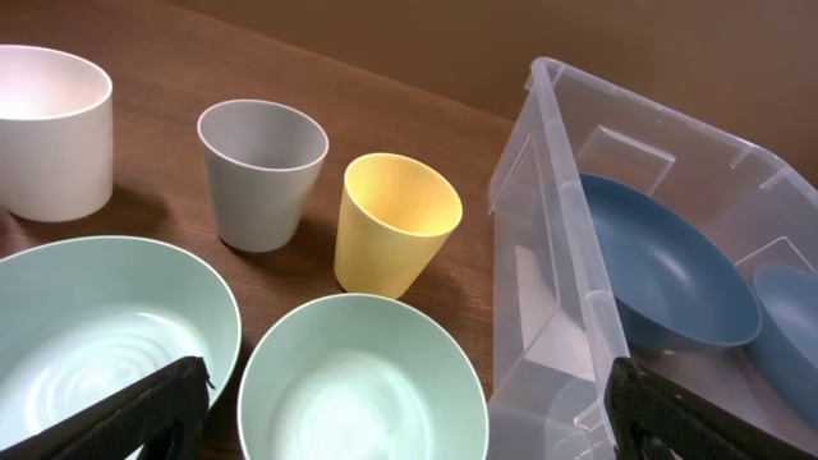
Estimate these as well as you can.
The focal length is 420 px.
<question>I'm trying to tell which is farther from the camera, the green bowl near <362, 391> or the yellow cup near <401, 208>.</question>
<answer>yellow cup</answer>
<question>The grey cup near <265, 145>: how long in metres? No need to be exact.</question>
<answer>0.10</answer>
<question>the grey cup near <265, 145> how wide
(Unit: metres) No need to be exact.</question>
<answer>0.07</answer>
